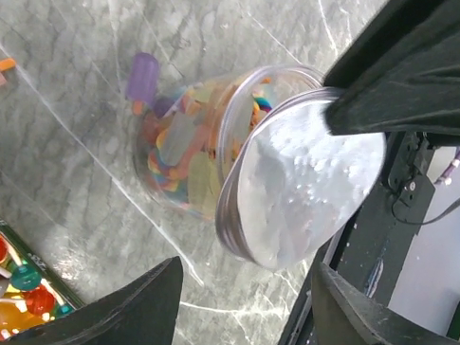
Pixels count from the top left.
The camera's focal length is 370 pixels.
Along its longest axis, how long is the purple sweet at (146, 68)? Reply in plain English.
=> Around 0.028 m, longest side.
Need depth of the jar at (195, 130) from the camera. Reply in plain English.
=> Depth: 0.176 m.
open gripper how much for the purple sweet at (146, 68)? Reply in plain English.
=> Approximately 0.016 m.
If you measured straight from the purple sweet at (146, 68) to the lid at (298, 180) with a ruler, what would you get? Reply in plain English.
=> Close to 0.128 m.
